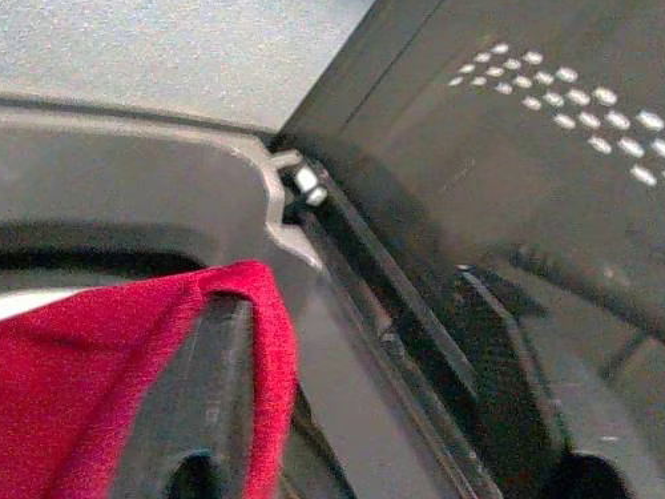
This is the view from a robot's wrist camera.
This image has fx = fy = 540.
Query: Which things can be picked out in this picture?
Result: Red fabric, grey molded surface, dark spotted panel, pale textured surface, black parts
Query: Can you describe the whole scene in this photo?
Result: A close, tilted view shows grey and black plastic-looking parts, with a bright red fabric edge at the lower left. A dark panel with rows of small pale spots slopes across the upper right, and a pale, textured surface fills the top left.
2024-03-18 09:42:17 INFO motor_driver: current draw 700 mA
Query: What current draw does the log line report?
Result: 700 mA
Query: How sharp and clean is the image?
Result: It is soft and grainy, with blurry edges and little fine detail.
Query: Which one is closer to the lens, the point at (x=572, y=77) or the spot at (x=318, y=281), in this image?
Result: point at (x=572, y=77)
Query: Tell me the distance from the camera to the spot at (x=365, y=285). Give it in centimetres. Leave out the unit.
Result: 32.3
